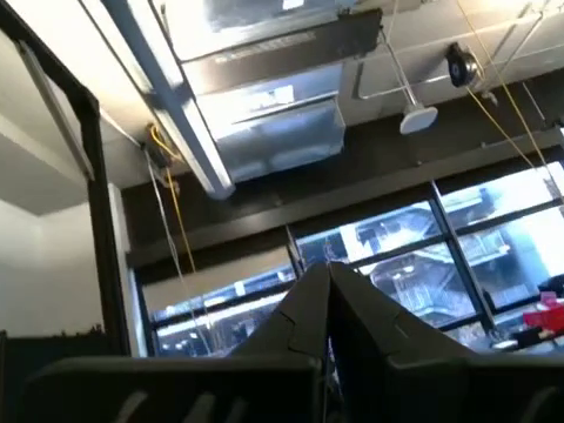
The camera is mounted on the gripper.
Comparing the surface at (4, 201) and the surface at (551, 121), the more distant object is the surface at (551, 121).
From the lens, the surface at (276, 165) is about 13 feet away.
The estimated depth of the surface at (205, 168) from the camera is 9 feet.
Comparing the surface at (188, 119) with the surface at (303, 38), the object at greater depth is the surface at (303, 38).
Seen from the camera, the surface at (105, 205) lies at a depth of 3 feet.
